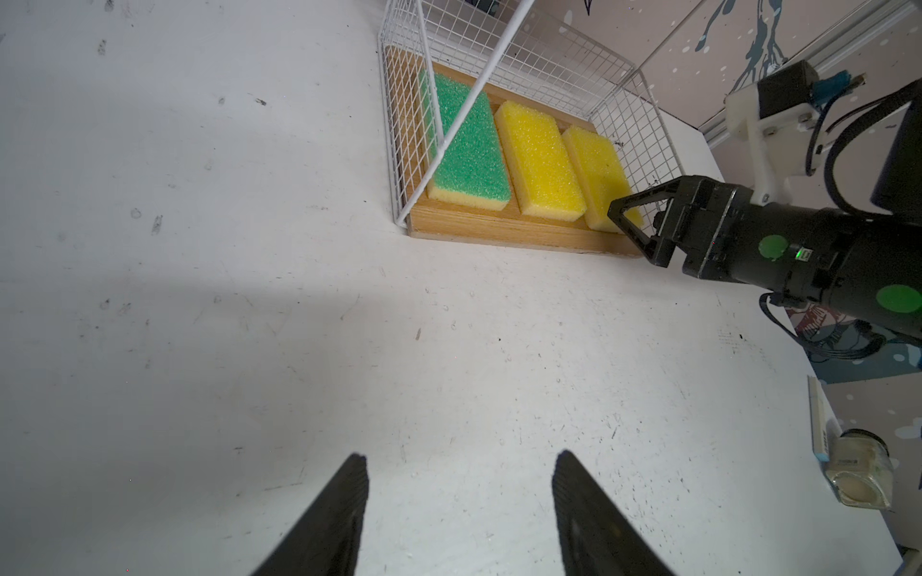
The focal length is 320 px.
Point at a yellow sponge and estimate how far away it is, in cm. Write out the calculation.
Pixel: (545, 183)
Edges: (516, 103), (557, 219)
Size in pixels = √((557 − 516)² + (219 − 103)²) = 123 px
Physical size ≈ 12.1 cm
Depth = focal length × physical size / size in pixels = 320 × 12.1 / 123 = 31.5 cm
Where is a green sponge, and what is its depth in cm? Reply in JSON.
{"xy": [468, 181], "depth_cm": 25.4}
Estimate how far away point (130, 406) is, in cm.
14.8
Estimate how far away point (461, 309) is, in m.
0.25
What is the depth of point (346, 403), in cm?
19.0
